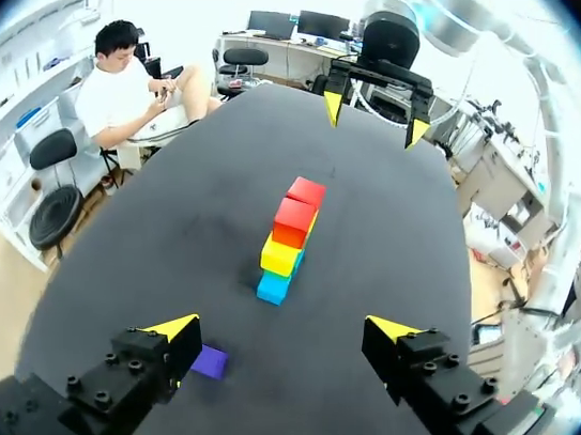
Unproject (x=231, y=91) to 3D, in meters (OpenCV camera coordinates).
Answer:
(-0.352, -0.792, 1.210)

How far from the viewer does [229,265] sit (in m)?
0.281

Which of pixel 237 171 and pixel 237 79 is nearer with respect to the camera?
pixel 237 171

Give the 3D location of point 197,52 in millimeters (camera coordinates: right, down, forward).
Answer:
(-934, -1758, 1746)

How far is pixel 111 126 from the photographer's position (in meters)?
0.804

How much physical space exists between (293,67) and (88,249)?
10.171ft

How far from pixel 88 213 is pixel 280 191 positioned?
1533 mm

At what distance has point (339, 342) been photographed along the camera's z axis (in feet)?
0.786

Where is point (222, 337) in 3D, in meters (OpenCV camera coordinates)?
(-0.078, 0.136, 0.223)

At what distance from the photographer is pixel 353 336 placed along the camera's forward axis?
0.247 metres

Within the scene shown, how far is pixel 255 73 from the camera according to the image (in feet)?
8.979

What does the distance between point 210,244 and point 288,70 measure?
120.82 inches

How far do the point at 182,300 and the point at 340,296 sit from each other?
0.203 metres

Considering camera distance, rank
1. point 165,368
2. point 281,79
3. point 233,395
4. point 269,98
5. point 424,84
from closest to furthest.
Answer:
point 165,368, point 233,395, point 424,84, point 269,98, point 281,79

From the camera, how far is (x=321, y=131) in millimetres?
528

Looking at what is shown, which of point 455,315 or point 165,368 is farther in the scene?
point 455,315

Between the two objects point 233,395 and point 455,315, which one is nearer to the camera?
point 233,395

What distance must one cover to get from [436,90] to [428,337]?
2.810 metres

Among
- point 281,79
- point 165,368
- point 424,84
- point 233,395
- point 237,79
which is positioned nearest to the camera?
point 165,368

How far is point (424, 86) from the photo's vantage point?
0.213 m

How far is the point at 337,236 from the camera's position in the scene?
339 millimetres

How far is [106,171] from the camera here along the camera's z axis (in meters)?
1.077

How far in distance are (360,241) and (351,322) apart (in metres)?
0.131
